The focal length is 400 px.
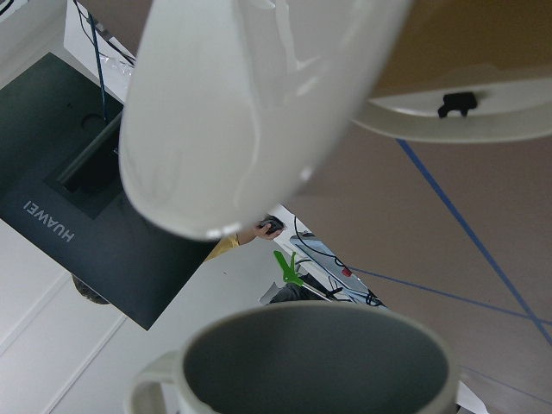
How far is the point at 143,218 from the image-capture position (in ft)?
2.534

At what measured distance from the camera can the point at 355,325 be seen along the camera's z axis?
0.514 feet

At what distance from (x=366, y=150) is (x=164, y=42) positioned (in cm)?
38.5

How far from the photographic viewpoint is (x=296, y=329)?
160mm

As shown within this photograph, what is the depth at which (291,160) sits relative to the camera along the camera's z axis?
78mm

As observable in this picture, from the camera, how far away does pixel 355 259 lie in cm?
81.7

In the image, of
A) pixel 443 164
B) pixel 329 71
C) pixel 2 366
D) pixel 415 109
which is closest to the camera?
pixel 329 71

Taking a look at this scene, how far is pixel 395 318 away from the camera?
152 millimetres

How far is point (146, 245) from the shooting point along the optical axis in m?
0.764

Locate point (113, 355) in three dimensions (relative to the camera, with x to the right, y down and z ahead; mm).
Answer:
(-1010, 927, 2459)

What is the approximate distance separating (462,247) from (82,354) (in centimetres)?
248.2

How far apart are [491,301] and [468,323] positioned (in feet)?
0.510

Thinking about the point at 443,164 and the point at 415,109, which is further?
the point at 443,164

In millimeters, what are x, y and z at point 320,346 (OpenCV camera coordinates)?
(17, 56, 158)

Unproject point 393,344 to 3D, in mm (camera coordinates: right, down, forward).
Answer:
(44, 52, 150)

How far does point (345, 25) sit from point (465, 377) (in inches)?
47.25

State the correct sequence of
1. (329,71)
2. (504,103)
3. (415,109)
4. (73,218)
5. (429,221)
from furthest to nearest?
1. (73,218)
2. (429,221)
3. (415,109)
4. (504,103)
5. (329,71)

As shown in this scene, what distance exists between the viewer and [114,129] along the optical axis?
71.7 centimetres

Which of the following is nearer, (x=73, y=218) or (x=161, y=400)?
(x=161, y=400)

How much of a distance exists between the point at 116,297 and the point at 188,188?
723mm

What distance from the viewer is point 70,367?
7.703ft

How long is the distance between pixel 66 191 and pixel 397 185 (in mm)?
607

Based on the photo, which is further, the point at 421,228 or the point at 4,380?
the point at 4,380
